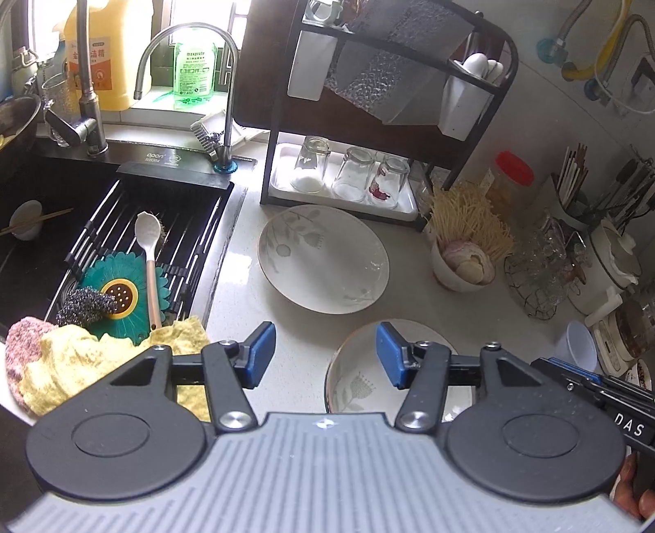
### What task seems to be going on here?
Handling dishes by the sink

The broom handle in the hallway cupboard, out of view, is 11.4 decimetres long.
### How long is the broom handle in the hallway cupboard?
The broom handle is 11.4 decimetres long.

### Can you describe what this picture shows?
A gripper reaches over a kitchen counter with patterned plates, glasses in a drying rack, and a dark sink with cloths and a flower-shaped scrubber beside it.

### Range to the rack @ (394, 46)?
29.4 cm

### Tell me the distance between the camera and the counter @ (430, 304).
44.9 cm

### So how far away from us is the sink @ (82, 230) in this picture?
37.2 cm

